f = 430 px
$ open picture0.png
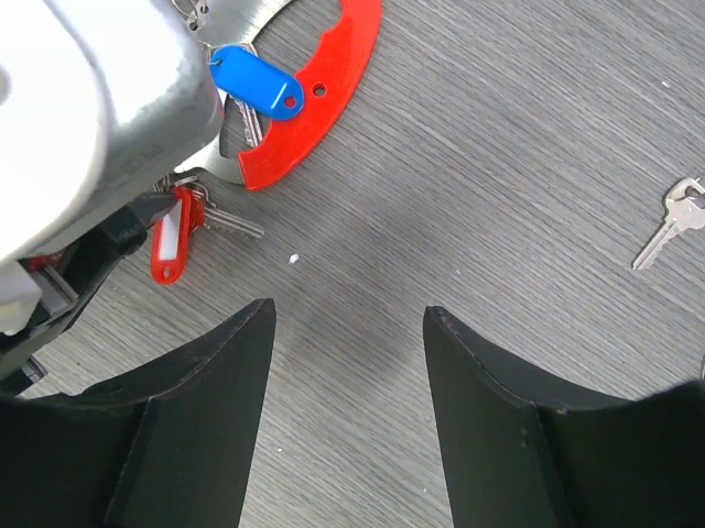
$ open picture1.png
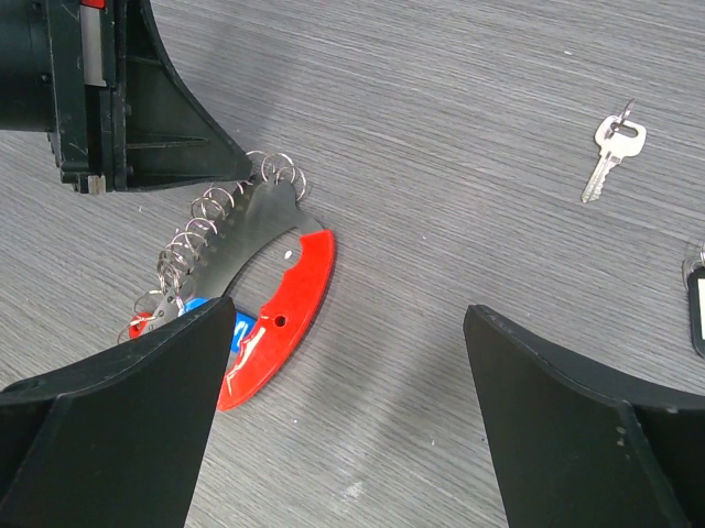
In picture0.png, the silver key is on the right.
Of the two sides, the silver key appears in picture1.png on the right.
